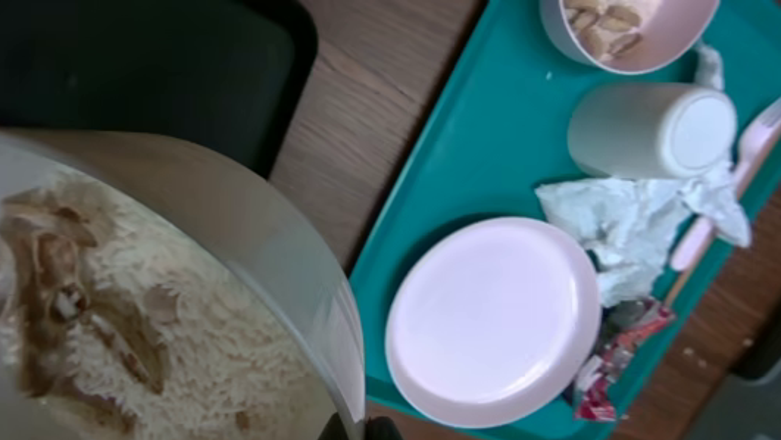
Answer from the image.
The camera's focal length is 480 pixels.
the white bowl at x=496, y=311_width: 0.186 m
